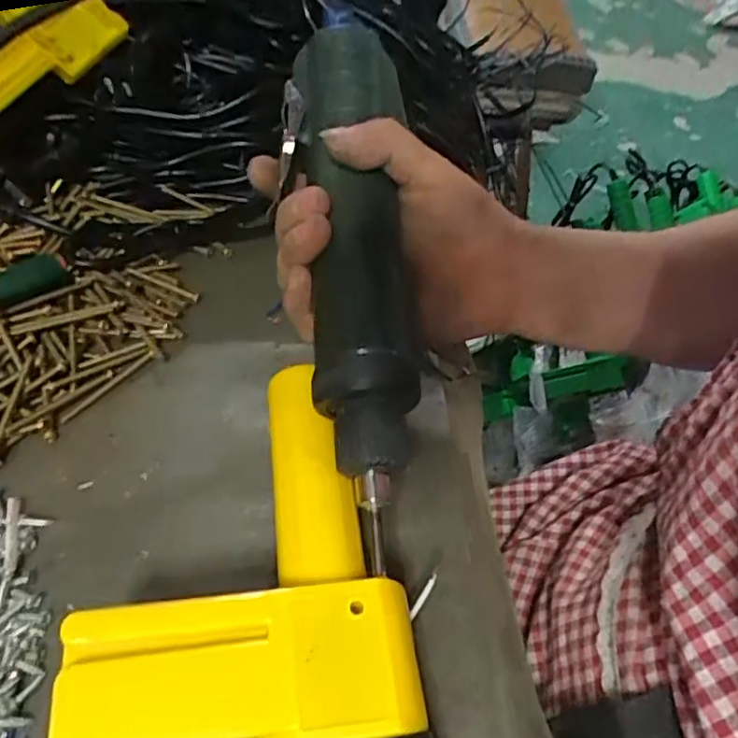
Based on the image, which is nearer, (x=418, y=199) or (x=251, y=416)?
(x=418, y=199)

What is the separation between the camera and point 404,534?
0.907 feet

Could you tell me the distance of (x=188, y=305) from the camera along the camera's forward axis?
359 mm

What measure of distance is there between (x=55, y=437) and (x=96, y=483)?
37 millimetres

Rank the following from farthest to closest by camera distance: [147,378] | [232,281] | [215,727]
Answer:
[232,281] → [147,378] → [215,727]

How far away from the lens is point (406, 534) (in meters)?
0.28

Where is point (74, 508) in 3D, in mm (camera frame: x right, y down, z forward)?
(-132, 63, 280)

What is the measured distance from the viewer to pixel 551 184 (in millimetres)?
1821

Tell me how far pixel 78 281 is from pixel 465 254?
217mm

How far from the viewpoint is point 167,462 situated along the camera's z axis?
11.69 inches

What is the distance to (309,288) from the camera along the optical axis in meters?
0.26

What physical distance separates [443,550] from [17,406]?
0.22 m

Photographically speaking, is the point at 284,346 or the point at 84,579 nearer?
the point at 84,579

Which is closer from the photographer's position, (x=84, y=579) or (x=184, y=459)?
(x=84, y=579)

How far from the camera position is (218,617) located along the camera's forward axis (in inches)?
7.95

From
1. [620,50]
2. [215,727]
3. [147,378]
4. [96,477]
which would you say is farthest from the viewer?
[620,50]

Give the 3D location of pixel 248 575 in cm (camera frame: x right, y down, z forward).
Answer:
(-5.1, 8.9, 26.7)

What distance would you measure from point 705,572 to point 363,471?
135 mm

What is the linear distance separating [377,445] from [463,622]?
0.300 feet

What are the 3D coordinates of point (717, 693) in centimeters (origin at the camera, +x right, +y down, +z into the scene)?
(12.5, 11.6, 22.4)

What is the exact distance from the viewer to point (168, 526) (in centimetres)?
27.8

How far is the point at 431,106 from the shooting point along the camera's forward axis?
18.62 inches

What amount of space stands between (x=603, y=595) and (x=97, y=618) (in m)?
0.23
